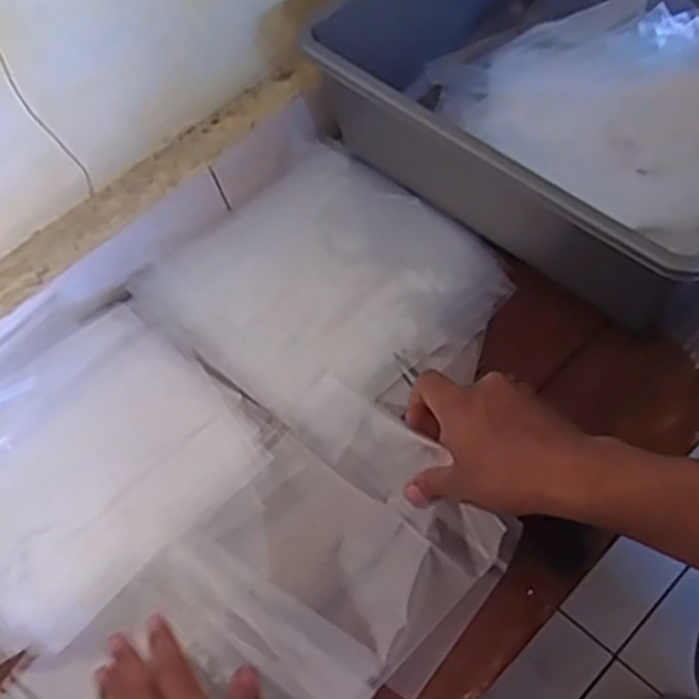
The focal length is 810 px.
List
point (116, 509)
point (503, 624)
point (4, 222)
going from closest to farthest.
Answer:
1. point (503, 624)
2. point (116, 509)
3. point (4, 222)

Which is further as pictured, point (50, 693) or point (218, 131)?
point (218, 131)

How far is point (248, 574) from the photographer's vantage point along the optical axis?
0.56m

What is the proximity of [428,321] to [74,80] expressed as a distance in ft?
1.05

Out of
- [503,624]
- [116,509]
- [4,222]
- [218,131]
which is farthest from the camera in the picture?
[218,131]

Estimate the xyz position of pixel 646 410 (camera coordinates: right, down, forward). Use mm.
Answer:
(229, 47, 604)

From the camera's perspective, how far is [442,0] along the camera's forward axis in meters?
0.80

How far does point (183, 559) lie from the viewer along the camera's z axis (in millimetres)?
568

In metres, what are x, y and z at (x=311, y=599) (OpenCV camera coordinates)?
(-0.025, 0.173, 0.548)

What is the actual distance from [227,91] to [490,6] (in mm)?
280

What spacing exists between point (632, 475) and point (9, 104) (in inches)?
20.18

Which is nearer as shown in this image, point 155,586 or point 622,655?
point 155,586

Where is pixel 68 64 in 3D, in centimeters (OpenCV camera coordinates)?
(-20.2, -20.3, 66.2)

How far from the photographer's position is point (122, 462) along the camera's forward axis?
62.6 centimetres

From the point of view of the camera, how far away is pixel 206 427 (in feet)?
2.09

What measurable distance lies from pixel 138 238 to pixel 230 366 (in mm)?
141

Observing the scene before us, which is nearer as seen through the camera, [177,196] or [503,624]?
[503,624]

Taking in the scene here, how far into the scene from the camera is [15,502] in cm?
61.0

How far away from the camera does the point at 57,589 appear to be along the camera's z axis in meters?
0.58

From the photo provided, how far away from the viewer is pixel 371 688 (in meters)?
0.51

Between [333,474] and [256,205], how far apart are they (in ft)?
0.93

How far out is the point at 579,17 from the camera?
29.40 inches

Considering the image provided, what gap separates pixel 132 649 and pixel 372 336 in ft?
0.98
